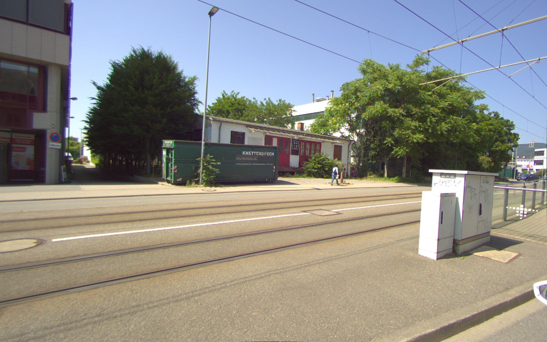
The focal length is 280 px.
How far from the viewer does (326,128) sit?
32.8 metres

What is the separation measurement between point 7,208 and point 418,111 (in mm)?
26880

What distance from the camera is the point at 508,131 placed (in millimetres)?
47692

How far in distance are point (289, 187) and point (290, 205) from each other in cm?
760

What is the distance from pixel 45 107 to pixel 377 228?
19.7 m

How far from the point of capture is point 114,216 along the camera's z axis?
6.47 meters

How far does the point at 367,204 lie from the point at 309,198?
7.37 feet

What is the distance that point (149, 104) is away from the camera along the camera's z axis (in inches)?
753

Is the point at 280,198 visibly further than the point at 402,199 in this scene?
No

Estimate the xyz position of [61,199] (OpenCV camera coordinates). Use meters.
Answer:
(-7.17, 0.86, 9.39)

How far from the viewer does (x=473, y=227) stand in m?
5.10

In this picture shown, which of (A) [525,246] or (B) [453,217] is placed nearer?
(B) [453,217]

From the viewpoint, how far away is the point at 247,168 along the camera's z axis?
1808 centimetres

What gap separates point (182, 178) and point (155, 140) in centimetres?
749

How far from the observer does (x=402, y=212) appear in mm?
8618

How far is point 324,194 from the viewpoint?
487 inches

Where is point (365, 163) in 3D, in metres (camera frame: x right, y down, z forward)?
(11.41, -1.17, 35.56)

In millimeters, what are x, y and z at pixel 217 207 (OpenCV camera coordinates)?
(-1696, 954, 8147)

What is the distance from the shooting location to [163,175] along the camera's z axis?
16.9 meters

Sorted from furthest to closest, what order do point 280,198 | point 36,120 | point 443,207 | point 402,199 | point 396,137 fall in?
point 396,137
point 36,120
point 402,199
point 280,198
point 443,207

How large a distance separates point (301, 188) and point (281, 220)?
1042 centimetres

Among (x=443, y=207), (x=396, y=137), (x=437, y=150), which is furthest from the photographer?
(x=437, y=150)

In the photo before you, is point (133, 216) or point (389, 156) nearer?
point (133, 216)
